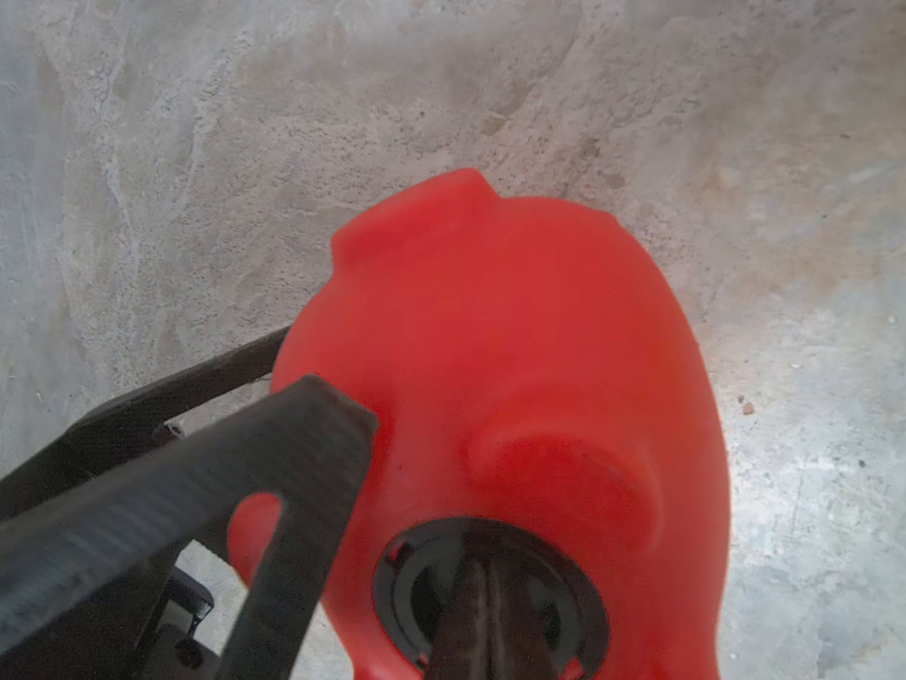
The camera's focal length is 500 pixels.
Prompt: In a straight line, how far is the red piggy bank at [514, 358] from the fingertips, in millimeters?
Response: about 43 millimeters

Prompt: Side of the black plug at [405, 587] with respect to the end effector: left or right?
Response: left

